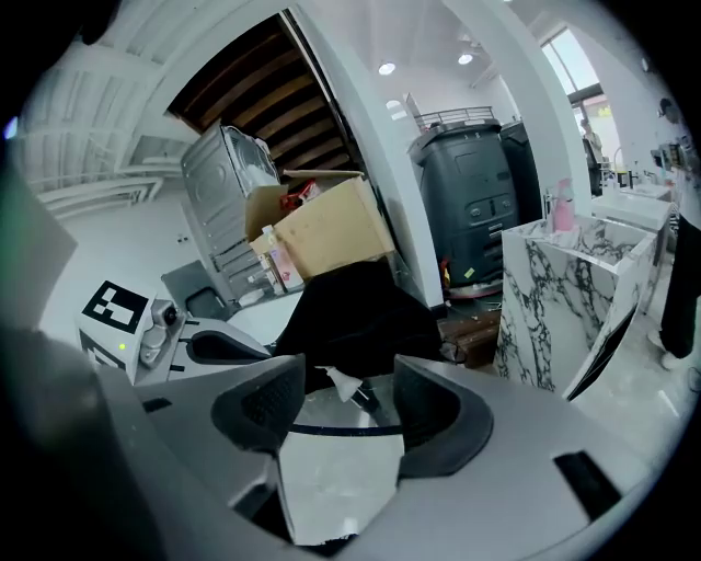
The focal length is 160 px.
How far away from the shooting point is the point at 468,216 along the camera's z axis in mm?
749

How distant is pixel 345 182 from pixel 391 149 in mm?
360

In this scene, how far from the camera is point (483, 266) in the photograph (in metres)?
0.812

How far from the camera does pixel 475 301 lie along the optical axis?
2.797 ft

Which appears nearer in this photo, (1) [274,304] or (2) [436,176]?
(1) [274,304]

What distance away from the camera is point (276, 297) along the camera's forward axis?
25.20 inches

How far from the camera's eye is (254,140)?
968 mm

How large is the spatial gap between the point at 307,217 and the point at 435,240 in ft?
2.561

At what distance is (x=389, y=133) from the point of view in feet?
1.949

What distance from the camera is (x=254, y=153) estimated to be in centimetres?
95.0

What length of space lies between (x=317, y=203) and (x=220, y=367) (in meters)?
0.529

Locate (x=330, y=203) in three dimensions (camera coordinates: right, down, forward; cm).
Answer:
(-6.9, -24.8, 52.7)

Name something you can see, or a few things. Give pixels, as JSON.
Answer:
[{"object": "small white tag", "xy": [338, 385]}, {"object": "marble-patterned panel", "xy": [548, 297]}]

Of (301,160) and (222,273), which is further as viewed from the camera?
(301,160)

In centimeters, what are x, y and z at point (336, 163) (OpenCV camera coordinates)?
(-18.4, -151.0, 195.1)

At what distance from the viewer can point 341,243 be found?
599 mm

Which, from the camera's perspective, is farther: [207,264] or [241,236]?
[207,264]

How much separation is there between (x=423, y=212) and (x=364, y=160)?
1.907 meters
